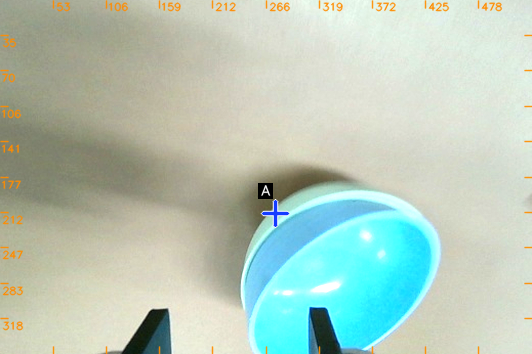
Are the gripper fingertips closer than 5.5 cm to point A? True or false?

False

